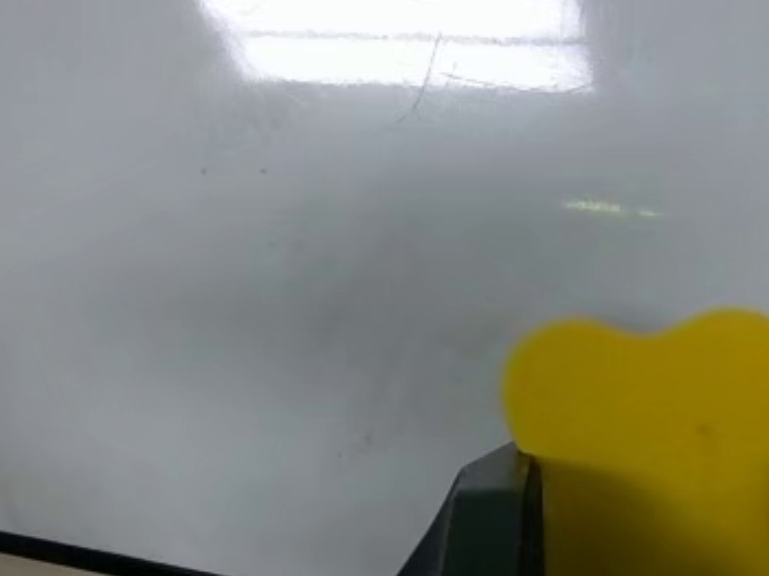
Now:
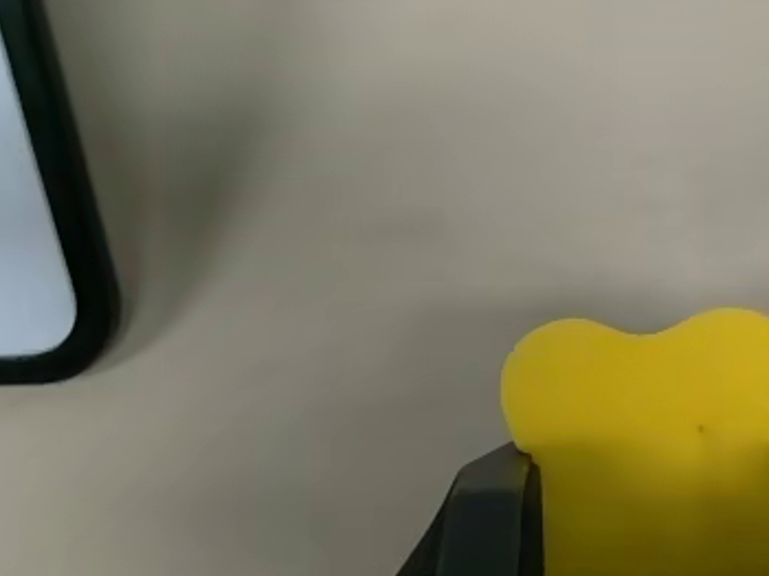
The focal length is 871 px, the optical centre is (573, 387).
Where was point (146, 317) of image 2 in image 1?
out of view
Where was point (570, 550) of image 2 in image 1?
moved
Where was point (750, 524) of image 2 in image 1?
moved
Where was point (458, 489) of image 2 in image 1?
on the gripper
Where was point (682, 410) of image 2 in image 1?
moved
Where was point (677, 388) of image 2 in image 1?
moved
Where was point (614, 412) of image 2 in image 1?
moved
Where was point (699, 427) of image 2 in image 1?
moved
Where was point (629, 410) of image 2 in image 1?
moved
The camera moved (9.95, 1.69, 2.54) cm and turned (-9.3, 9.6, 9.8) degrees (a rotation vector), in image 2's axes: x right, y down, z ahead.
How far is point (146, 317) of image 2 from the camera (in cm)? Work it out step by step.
In image 1: out of view, so can't triangulate
Estimated depth ≈ 13.2 cm
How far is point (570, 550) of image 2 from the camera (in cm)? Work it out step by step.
In image 1: it moved, so can't triangulate
Estimated depth ≈ 8.6 cm
